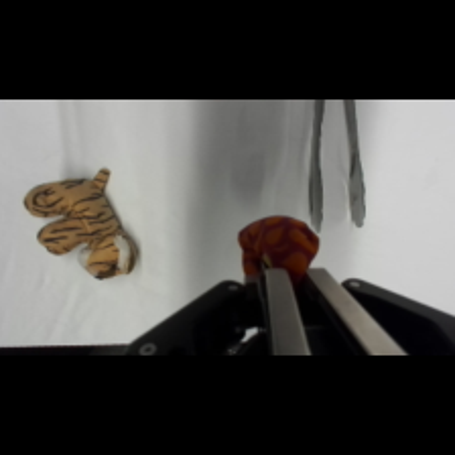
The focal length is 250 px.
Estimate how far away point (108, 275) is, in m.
0.308
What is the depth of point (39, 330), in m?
0.368
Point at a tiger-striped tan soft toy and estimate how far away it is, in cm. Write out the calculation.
Pixel: (88, 218)
Endpoints: (64, 181), (98, 277)
Size in the image = √((98 − 64)² + (277 − 181)²) = 102 px
Physical size ≈ 11.8 cm
Distance from the camera = focal length × physical size ÷ size in the image = 250 × 11.8 ÷ 102 = 28.9 cm
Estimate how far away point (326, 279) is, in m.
0.108
